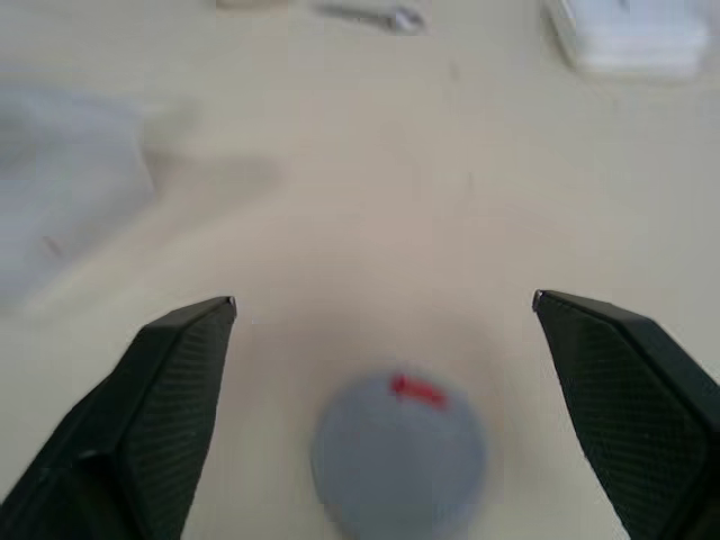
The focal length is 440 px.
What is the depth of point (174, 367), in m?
0.069
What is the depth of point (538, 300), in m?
0.101
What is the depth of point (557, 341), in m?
0.093
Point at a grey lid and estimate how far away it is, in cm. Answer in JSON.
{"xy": [368, 488], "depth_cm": 12.5}
